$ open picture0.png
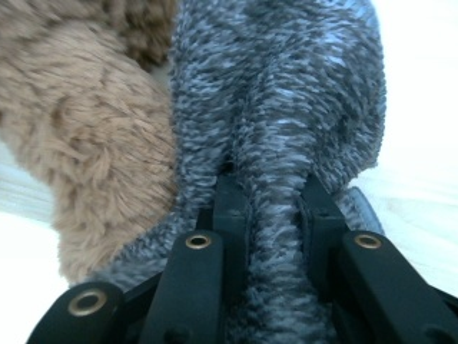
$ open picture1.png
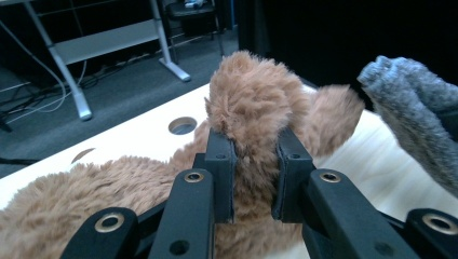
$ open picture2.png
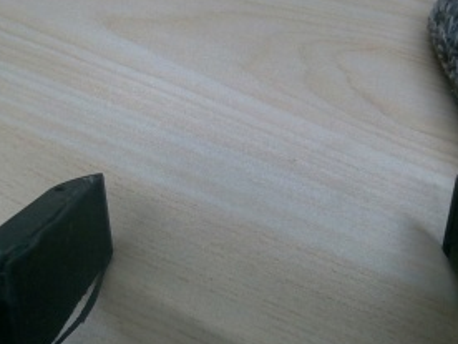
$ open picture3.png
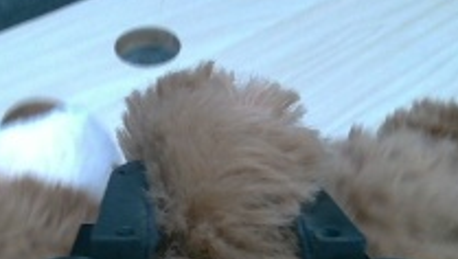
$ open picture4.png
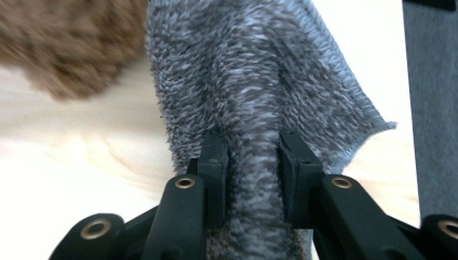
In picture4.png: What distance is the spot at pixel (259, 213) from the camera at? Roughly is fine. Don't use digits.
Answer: Eight centimetres
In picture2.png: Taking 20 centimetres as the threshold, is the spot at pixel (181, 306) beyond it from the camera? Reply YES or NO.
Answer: NO
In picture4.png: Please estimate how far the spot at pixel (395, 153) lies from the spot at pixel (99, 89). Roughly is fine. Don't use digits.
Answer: Twenty-one centimetres
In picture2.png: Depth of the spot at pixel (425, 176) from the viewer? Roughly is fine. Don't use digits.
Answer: Eleven centimetres
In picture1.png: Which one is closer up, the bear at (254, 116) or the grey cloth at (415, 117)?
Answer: The bear
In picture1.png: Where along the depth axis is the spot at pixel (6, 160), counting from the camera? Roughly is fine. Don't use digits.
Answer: One hundred twenty-nine centimetres
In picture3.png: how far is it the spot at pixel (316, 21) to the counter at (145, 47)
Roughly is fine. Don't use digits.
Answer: Fourteen centimetres
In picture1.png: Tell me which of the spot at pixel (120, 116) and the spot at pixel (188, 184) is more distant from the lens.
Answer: The spot at pixel (120, 116)
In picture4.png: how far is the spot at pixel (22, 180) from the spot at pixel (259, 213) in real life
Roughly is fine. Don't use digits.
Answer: Fifteen centimetres
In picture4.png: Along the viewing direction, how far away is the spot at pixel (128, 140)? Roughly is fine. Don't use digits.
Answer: Fifteen centimetres
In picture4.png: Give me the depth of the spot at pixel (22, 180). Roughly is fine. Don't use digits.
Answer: Fourteen centimetres
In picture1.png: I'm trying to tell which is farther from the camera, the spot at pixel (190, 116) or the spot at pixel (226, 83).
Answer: The spot at pixel (190, 116)
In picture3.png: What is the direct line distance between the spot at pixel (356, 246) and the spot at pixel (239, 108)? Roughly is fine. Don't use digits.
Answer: Three centimetres
